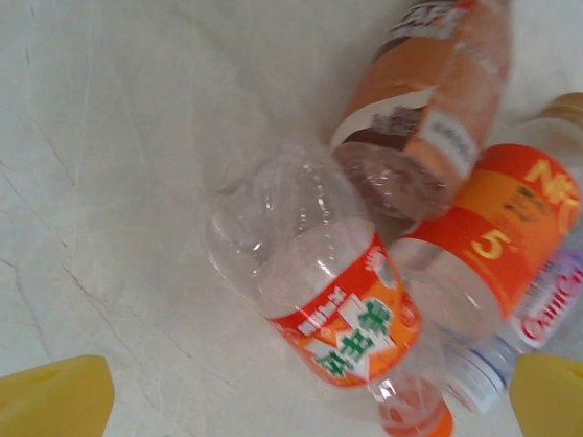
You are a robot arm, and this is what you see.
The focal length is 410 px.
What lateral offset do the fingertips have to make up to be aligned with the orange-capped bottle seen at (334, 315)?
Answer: 0.009 m to the right
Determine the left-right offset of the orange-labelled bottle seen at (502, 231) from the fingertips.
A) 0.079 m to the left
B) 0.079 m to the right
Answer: B)
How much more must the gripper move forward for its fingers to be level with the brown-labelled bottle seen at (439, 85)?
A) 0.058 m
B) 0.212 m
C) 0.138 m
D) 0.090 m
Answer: D)
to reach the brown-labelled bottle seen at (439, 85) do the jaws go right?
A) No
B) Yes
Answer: B)
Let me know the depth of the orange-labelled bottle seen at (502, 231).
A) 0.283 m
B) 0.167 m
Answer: B)
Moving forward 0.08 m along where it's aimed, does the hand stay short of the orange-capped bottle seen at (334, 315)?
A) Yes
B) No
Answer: B)
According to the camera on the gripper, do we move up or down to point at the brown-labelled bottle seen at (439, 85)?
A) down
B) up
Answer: B)
